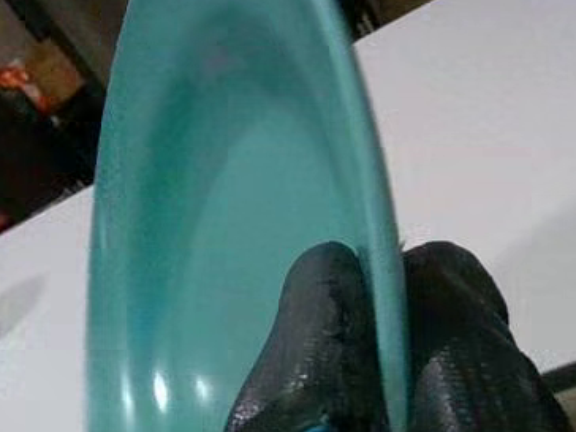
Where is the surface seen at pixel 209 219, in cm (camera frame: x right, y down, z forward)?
(-2.2, 0.1, 18.8)

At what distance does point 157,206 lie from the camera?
0.702 ft

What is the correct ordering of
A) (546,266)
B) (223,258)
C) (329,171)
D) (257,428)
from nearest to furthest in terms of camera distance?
(257,428) → (329,171) → (223,258) → (546,266)

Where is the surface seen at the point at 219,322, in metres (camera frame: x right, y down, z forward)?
(-0.020, 0.031, 0.189)

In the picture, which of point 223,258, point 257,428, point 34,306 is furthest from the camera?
point 34,306

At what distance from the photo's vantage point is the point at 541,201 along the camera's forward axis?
362 millimetres

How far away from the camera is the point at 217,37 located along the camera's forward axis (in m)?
0.158

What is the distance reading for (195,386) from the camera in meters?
0.205

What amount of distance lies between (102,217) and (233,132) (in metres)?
0.082

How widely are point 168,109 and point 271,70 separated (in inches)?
2.55

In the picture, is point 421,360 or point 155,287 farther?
point 155,287

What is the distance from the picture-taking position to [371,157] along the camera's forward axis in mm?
73

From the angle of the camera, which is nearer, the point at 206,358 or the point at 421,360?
the point at 421,360

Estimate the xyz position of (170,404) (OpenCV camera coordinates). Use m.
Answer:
(-0.039, 0.062, 0.215)

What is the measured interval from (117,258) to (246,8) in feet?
0.394

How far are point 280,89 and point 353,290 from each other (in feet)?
0.236

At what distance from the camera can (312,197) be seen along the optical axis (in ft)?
0.424

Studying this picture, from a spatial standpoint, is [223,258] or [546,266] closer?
[223,258]

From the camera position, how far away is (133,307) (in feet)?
0.749

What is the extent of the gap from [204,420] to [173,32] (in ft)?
0.377

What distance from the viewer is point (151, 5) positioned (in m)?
0.173

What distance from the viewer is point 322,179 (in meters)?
0.125

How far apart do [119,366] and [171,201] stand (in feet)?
0.215
